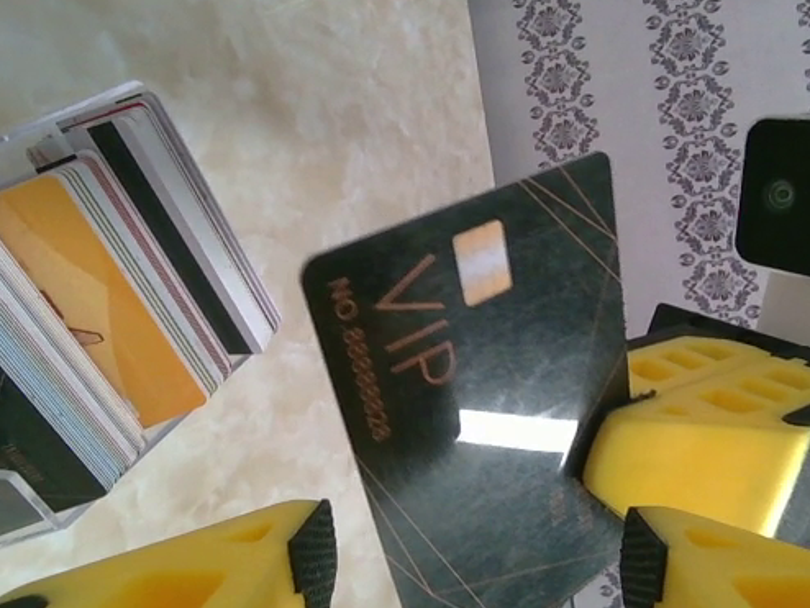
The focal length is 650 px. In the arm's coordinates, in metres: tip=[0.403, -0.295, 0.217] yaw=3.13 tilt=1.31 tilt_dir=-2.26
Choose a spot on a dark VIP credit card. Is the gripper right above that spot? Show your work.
Dark VIP credit card: pixel (469, 343)
Going straight down, the gripper lands at: (414, 534)
Gap right in the picture ≈ -0.008 m (measured in the arm's xy plane; from this camera angle, the point appears right of the landing spot)
Gap up in the picture ≈ 0.027 m
Picture right, in the arm's axes = (cos(yaw), sin(yaw)) = (cos(3.13), sin(3.13)) = (-1.000, 0.012)
Picture up, in the arm's axes = (-sin(yaw), cos(yaw)) = (-0.012, -1.000)
Move = gap right × picture right + gap up × picture up = -0.008 × (-1.000, 0.012) + 0.027 × (-0.012, -1.000) = (0.008, -0.027) m
New position = tip + move = (0.403, -0.295) + (0.008, -0.027) = (0.411, -0.322) m
Distance to move = √(0.008² + (-0.027)²) = 0.028 m
Lined up (within 0.02 m)? 0.028 ≥ 0.02, so no
